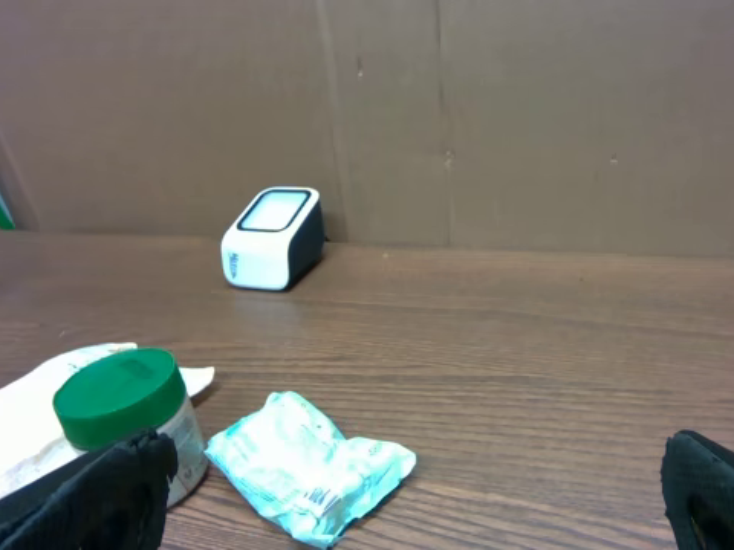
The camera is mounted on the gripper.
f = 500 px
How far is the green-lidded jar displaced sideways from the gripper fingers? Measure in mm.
left 173
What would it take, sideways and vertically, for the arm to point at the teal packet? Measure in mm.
left 68 / down 162
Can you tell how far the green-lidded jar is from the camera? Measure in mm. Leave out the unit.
279
